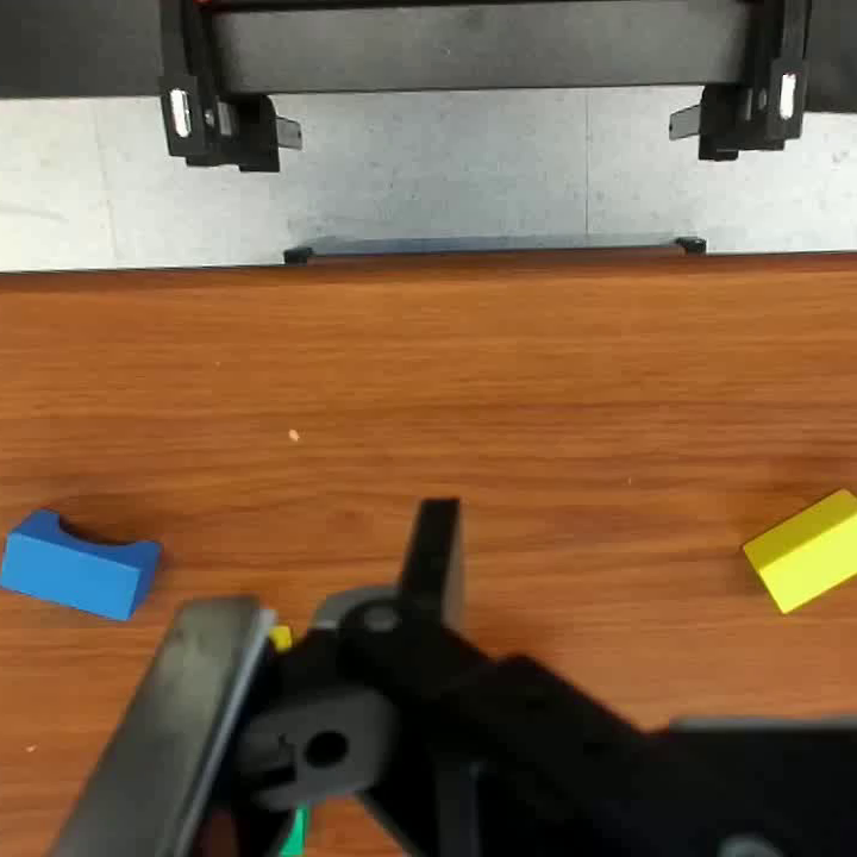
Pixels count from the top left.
- How wide does the arched blue block measure? A rough figure will do.
- 4 centimeters
